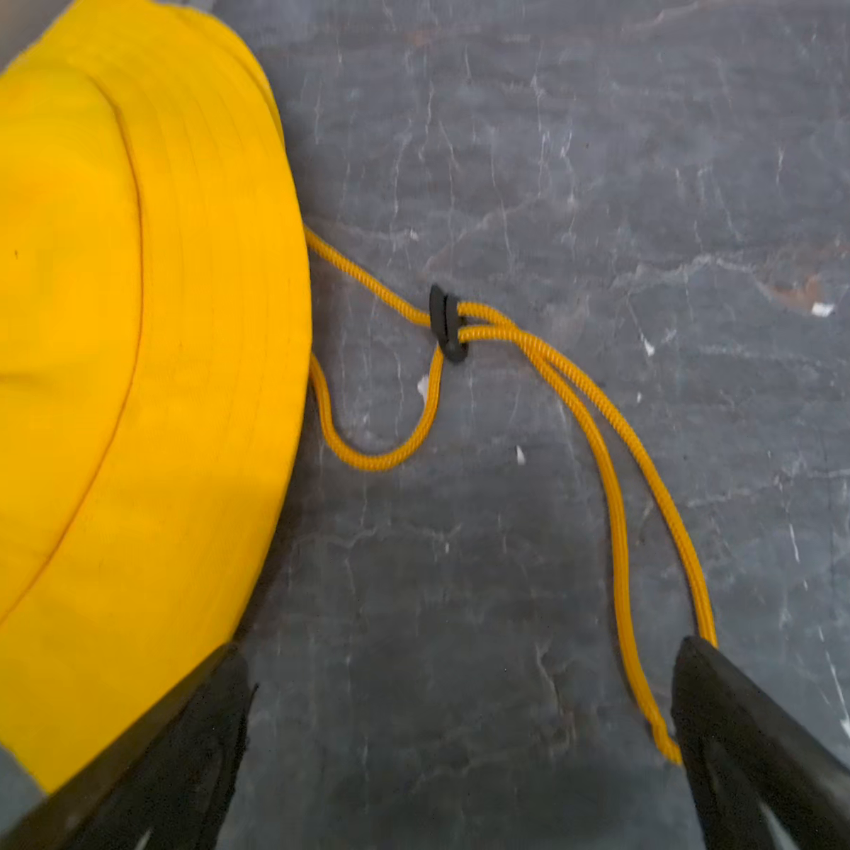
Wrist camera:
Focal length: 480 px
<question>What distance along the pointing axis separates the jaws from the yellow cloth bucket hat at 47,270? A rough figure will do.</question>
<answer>about 8 centimetres</answer>
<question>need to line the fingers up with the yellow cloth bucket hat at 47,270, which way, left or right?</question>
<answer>left</answer>
